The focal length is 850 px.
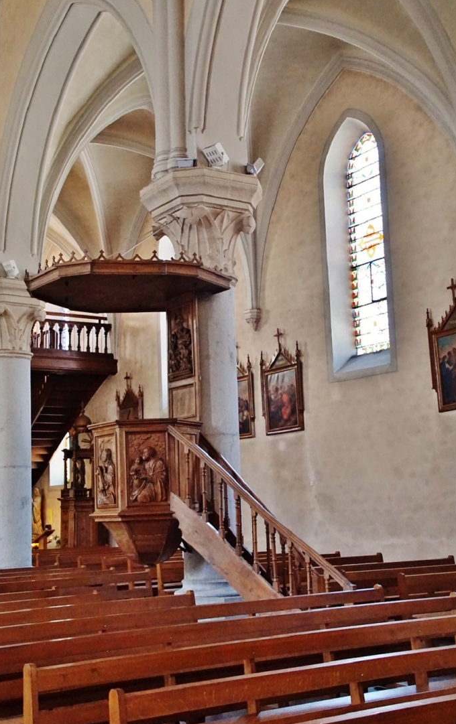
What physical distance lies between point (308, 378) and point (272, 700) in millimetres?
11073

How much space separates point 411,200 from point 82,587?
8244mm

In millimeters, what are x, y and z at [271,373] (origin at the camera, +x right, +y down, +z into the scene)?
(761, 201, 15035)

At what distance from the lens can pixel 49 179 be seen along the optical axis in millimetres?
13043

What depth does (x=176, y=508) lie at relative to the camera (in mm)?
6667

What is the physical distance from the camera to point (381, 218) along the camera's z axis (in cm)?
1355

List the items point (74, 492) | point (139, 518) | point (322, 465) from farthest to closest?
point (74, 492) → point (322, 465) → point (139, 518)

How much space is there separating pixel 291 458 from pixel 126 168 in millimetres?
7230

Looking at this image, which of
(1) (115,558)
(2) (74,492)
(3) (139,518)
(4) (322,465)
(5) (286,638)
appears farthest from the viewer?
(2) (74,492)

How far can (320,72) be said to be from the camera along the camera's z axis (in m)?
14.1

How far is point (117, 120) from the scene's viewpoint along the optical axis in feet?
51.7

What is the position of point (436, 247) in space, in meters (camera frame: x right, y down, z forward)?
(2.97, -1.63, 12.14)

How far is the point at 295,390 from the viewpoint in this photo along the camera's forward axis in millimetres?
14423

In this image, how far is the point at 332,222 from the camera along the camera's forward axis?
1425cm

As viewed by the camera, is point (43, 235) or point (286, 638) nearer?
point (286, 638)

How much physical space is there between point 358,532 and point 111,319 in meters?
8.45

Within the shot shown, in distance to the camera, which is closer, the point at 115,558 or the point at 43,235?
the point at 115,558

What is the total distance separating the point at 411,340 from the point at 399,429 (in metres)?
1.31

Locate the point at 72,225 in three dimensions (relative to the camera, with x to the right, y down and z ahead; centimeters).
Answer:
(-352, -309, 1931)

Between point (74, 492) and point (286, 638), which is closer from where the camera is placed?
point (286, 638)

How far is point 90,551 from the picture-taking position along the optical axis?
12409 mm

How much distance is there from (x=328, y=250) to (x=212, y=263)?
260 inches

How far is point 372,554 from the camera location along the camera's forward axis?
12.6m
